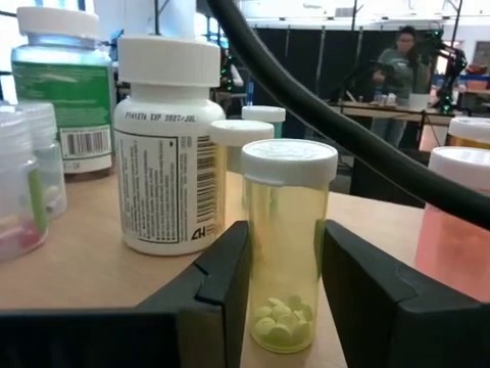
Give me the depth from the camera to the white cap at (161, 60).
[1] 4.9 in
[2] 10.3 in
1
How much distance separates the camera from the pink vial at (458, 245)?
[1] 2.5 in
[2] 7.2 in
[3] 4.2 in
3
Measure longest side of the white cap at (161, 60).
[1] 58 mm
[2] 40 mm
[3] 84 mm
2
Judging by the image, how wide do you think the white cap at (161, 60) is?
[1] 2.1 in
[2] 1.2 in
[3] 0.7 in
3
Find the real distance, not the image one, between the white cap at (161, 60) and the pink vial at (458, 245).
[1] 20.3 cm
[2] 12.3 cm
2
